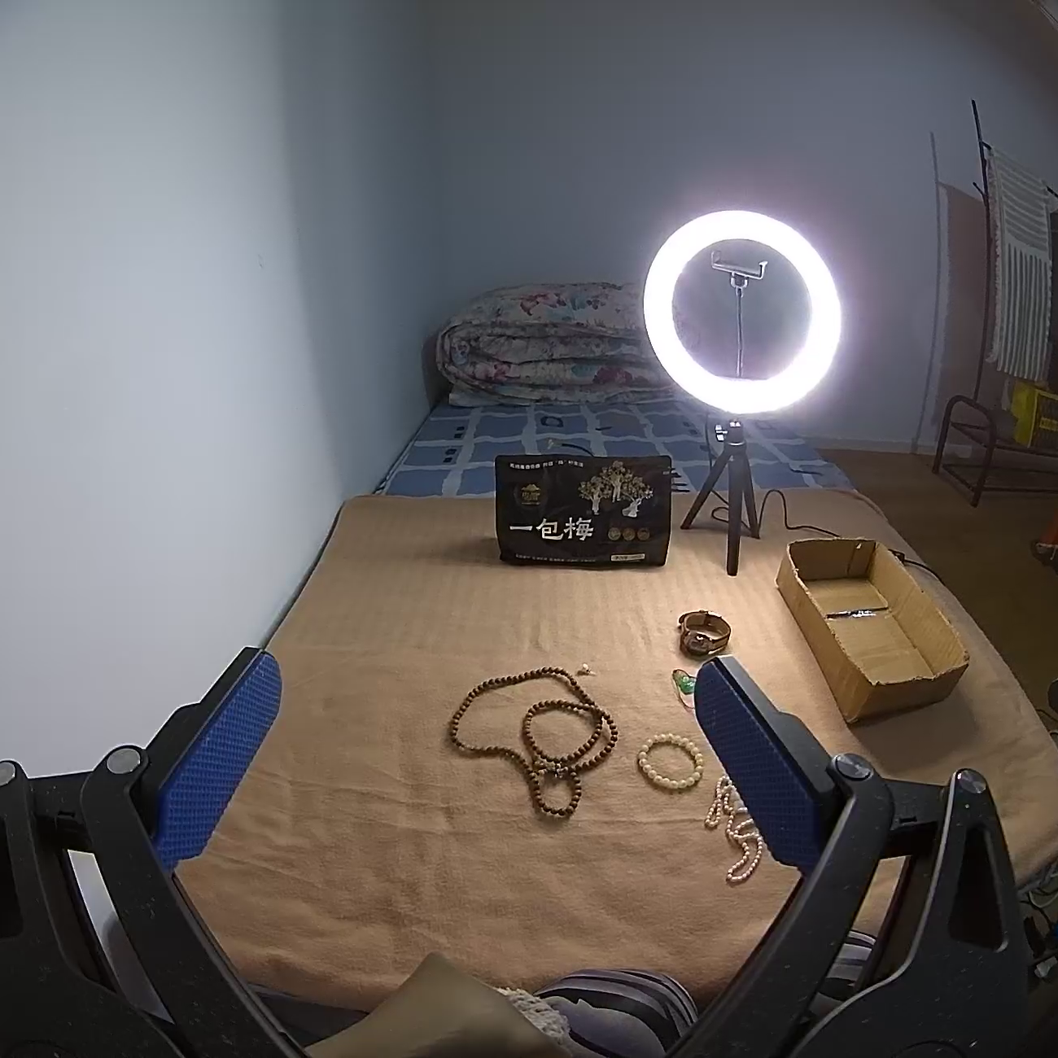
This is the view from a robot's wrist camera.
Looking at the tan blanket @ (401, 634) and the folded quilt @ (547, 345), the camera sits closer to the tan blanket.
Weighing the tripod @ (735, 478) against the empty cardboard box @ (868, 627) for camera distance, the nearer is the empty cardboard box.
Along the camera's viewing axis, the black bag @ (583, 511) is 658 millimetres out.
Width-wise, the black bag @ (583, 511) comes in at 149 millimetres.
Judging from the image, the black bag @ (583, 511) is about 237 millimetres long.
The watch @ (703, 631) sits 534 millimetres from the camera.
